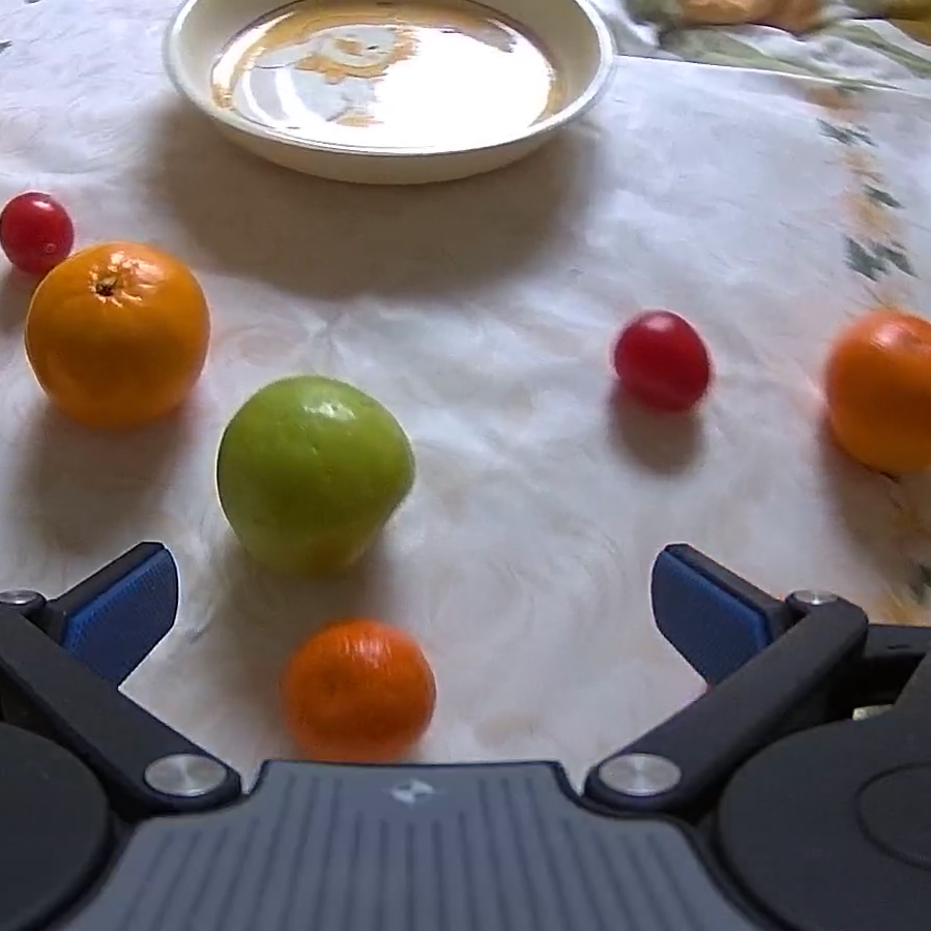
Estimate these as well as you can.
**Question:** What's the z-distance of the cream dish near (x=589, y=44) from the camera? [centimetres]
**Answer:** 31.9

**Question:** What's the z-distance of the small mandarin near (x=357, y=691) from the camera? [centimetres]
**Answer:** 16.1

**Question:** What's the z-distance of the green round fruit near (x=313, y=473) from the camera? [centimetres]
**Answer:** 17.8

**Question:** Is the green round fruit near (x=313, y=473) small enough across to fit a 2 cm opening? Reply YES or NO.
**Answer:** NO

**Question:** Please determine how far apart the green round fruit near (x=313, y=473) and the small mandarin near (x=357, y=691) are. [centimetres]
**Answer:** 5.1

